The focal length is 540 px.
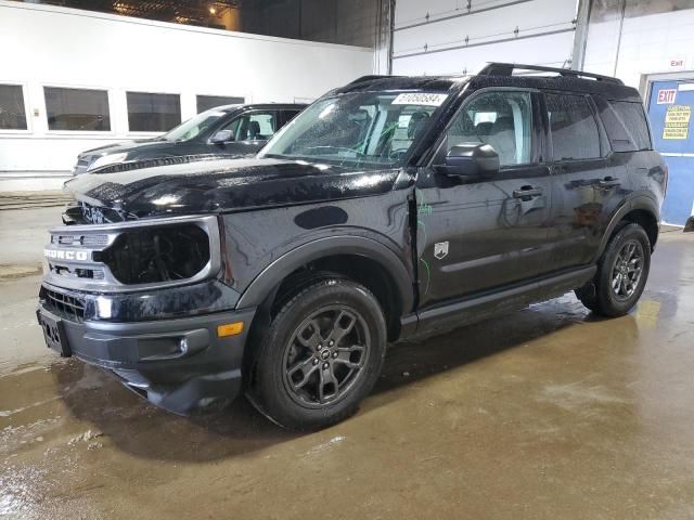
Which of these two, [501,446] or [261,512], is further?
[501,446]

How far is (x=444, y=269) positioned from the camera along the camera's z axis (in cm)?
309

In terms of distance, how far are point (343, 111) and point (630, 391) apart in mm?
2541

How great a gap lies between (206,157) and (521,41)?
33.5 ft

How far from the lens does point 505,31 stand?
472 inches

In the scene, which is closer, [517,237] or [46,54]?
[517,237]

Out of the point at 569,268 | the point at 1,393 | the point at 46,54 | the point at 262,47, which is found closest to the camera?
the point at 1,393

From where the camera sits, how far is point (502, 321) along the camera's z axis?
456cm

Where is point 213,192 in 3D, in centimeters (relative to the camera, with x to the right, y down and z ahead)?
(-58, -30, 234)

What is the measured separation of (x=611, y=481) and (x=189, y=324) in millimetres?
1986

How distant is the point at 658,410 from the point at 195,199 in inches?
109

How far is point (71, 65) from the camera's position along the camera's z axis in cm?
1162

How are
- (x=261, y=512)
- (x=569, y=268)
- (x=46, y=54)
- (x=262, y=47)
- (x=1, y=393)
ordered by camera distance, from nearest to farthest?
1. (x=261, y=512)
2. (x=1, y=393)
3. (x=569, y=268)
4. (x=46, y=54)
5. (x=262, y=47)

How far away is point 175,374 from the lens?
2320 millimetres

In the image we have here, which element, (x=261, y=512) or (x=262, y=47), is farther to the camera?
(x=262, y=47)

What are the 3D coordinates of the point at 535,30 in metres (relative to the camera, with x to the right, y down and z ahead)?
(3.95, -4.81, 11.23)

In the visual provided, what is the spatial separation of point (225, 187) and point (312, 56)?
13.6 m

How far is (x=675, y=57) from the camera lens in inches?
342

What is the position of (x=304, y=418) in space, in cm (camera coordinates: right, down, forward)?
(-22, 80, 269)

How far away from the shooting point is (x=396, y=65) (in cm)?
1531

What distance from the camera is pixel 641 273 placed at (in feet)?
15.5

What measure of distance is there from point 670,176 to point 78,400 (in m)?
9.67

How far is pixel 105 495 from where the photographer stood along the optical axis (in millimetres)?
2275
